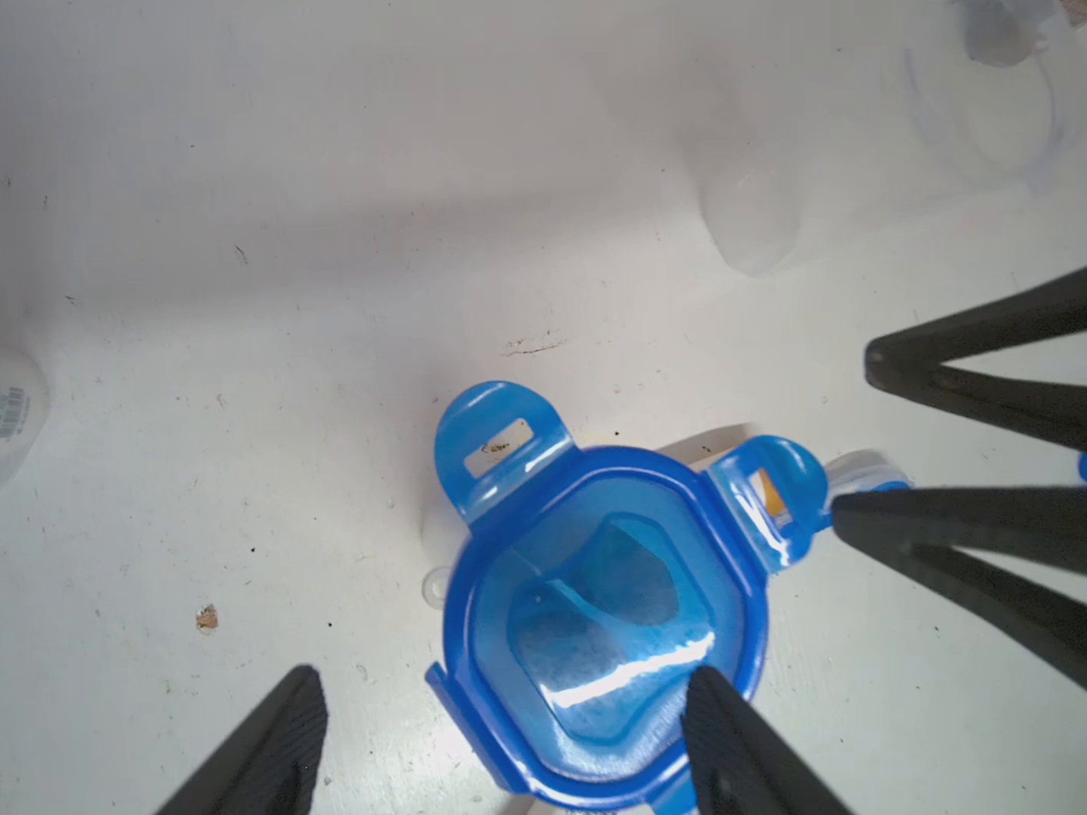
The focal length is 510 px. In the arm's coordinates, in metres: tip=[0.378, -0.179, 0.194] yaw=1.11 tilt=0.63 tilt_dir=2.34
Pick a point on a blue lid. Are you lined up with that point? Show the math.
Blue lid: pixel (623, 554)
Where the gripper would land if lowered vertically: (448, 620)
Offset right in the picture ≈ 0.046 m
Offset up in the picture ≈ 0.014 m
Picture right, in the arm's axes = (cos(yaw), sin(yaw)) = (cos(1.11), sin(1.11)) = (0.445, 0.896)
Picture up, in the arm's axes = (-sin(yaw), cos(yaw)) = (-0.896, 0.445)
Move = offset right × picture right + offset up × picture up = 0.046 × (0.445, 0.896) + 0.014 × (-0.896, 0.445) = (0.008, 0.047) m
Target = tip + move = (0.378, -0.179) + (0.008, 0.047) = (0.386, -0.132) m
Distance to move = √(0.008² + 0.047²) = 0.048 m
Lined up (within 0.02 m)? 0.048 ≥ 0.02, so no
